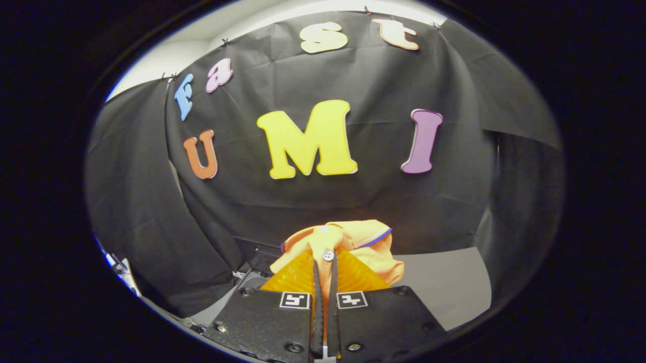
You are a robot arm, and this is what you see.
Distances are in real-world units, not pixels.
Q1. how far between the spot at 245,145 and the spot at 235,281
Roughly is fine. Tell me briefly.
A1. Somewhere around 1319 mm.

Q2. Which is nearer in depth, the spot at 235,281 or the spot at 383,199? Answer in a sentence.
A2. The spot at 383,199 is nearer the lens.

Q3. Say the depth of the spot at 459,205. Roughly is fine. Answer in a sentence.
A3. Its depth is about 520 mm.

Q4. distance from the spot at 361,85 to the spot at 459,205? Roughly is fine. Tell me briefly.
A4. Estimated: 674 mm.

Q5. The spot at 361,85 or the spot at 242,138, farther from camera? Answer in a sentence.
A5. That would be the spot at 242,138.

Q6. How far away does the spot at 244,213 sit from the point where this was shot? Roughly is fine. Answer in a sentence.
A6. I'd estimate 804 mm.

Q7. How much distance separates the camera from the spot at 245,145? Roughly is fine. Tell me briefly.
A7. 624 mm from the camera.

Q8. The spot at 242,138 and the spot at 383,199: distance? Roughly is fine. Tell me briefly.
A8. Just about 669 mm.

